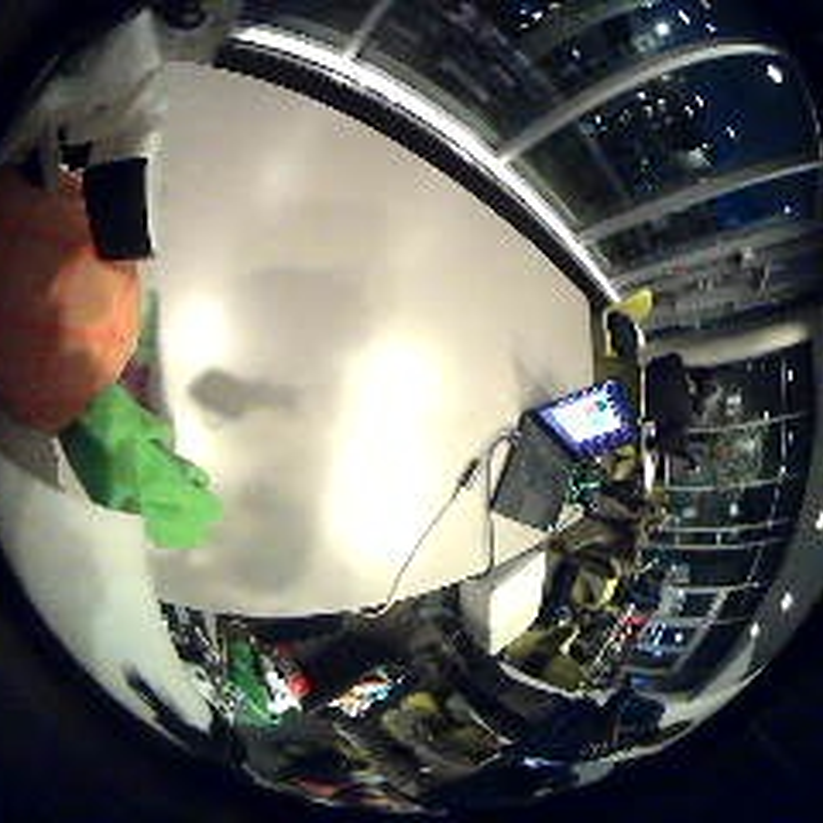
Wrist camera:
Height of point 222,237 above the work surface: 0 millimetres
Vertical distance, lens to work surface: 367 millimetres
